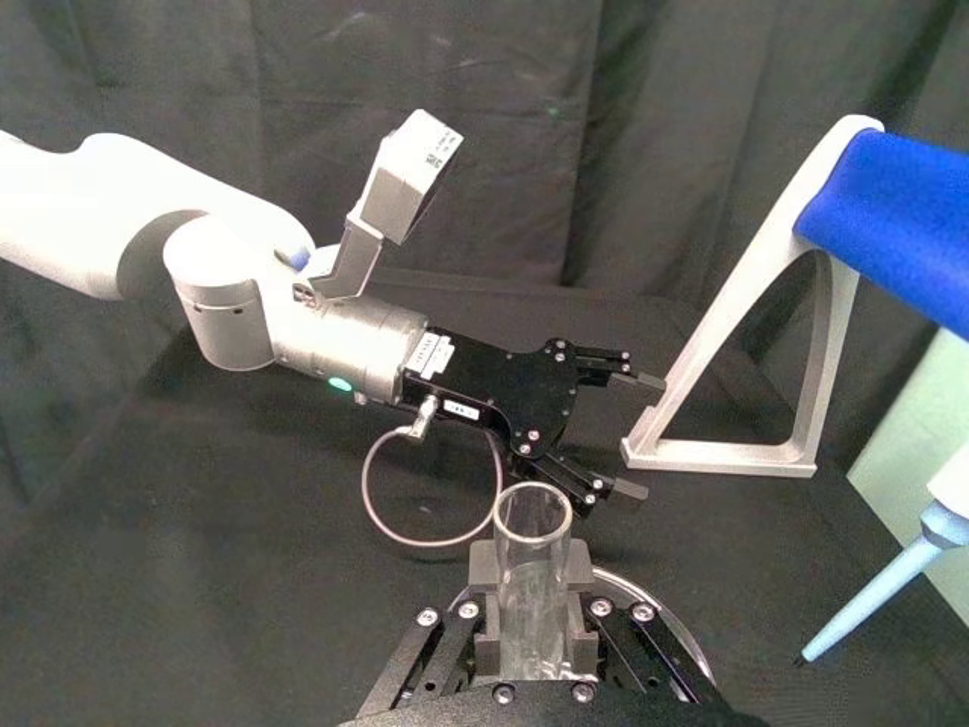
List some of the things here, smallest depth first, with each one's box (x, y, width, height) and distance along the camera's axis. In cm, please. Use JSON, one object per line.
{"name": "blue cloth", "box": [795, 130, 174, 209], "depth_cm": 31.6}
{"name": "white triangular stand", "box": [621, 115, 262, 362], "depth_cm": 39.3}

